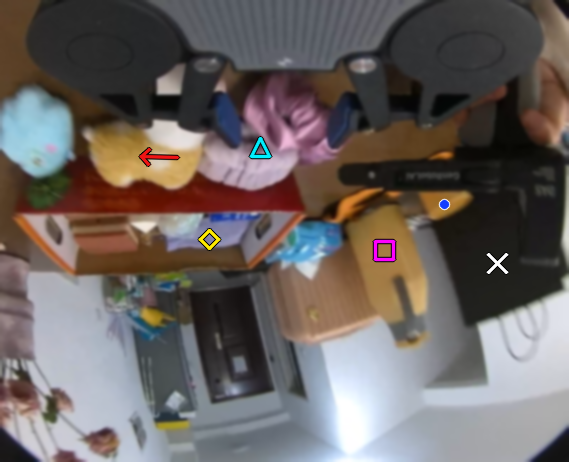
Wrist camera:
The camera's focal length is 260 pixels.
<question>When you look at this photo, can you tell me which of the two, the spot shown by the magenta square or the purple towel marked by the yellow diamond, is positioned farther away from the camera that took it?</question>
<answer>spot shown by the magenta square</answer>
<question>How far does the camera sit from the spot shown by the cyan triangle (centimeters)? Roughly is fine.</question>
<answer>23</answer>
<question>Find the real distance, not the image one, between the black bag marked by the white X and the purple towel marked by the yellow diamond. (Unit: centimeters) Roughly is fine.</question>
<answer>53</answer>
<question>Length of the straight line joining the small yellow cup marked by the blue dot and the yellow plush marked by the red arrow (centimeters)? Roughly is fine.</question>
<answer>47</answer>
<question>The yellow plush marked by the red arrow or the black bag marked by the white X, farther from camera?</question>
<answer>black bag</answer>
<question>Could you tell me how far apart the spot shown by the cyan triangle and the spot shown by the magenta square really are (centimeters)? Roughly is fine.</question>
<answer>38</answer>
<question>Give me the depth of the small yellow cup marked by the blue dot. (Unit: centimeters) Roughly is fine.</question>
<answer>42</answer>
